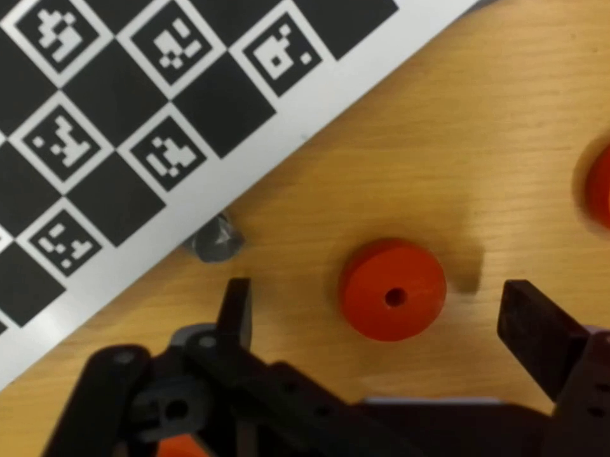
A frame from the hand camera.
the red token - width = 37 mm
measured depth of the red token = 157 mm
